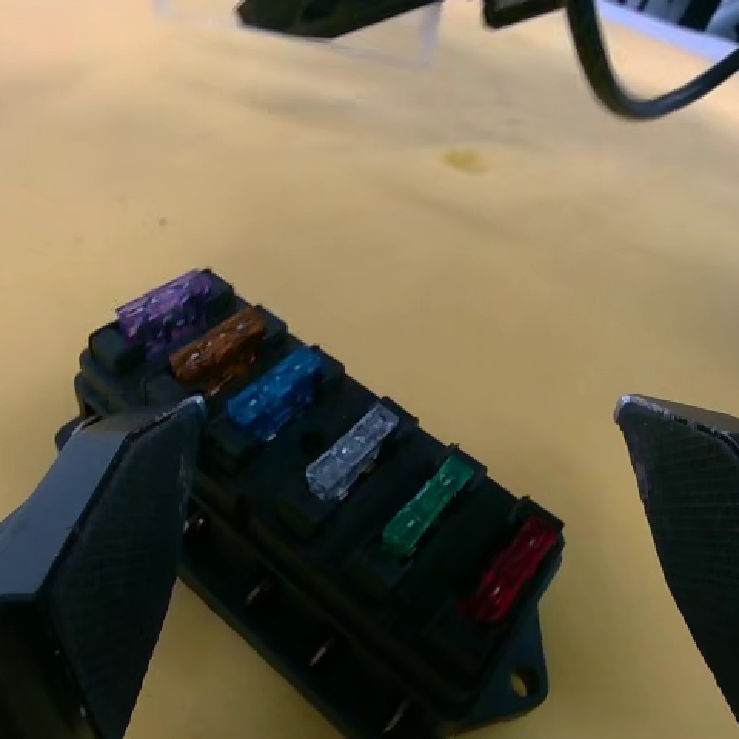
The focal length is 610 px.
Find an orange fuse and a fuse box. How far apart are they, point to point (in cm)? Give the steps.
Orange fuse: pixel (224, 353), depth: about 11.9 cm
Fuse box: pixel (353, 542), depth: about 10.3 cm
Offset across the image: about 4.1 cm
Depth offset = 11.9 - 10.3 = 1.6 cm
Total distance = sqrt(offset across the image^2 + depth offset^2) = sqrt(4.1^2 + 1.6^2) = 4.4 cm
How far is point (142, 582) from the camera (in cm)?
7.6
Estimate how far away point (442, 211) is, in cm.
22.0
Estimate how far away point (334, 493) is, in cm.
10.5
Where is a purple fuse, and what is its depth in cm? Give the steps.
Pixel: (162, 316)
Edge pixels: (126, 336), (209, 295)
Size in pixels = sqrt((209 - 126)^2 + (336 - 295)^2) = 93 px
Physical size: about 2.0 cm
Depth = focal length * physical size / size in pixels = 610 * 2.0 / 93 = 13.1 cm
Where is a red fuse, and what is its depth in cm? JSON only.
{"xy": [514, 565], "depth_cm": 10.3}
